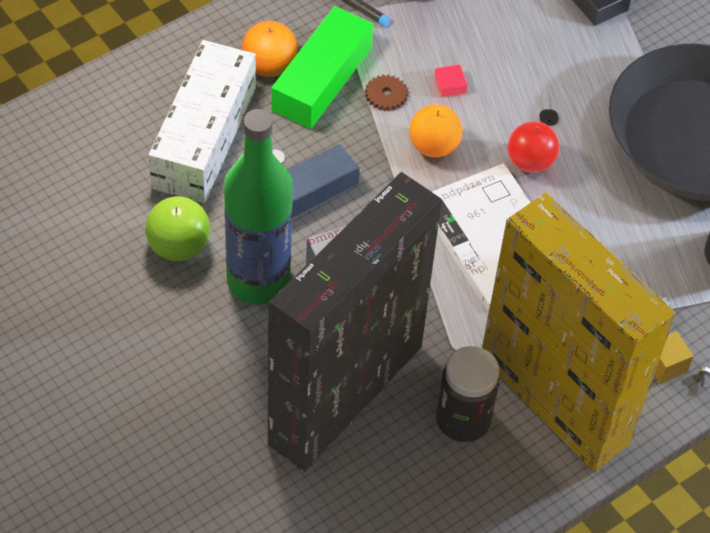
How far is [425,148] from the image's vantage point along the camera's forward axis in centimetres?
226.9

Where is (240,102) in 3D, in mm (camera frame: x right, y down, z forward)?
(-142, -203, 2293)

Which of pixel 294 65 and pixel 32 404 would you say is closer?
pixel 32 404

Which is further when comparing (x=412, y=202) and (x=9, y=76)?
(x=9, y=76)

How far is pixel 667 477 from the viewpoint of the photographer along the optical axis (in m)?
2.910

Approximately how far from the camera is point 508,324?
2.038 meters

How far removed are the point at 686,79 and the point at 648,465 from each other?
22.24 inches

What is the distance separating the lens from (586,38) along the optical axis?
2.422 metres

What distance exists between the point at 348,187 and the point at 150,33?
35.5cm

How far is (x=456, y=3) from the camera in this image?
2.446 meters

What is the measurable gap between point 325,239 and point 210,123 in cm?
21.9

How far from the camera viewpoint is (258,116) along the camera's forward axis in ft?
6.390

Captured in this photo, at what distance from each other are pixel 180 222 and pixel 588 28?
0.639 metres

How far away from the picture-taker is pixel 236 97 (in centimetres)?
226.1

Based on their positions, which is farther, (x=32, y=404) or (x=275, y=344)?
(x=32, y=404)

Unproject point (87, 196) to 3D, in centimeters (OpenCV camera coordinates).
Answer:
(-32.6, -8.5, 225.0)

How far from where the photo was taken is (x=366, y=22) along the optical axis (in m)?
2.360
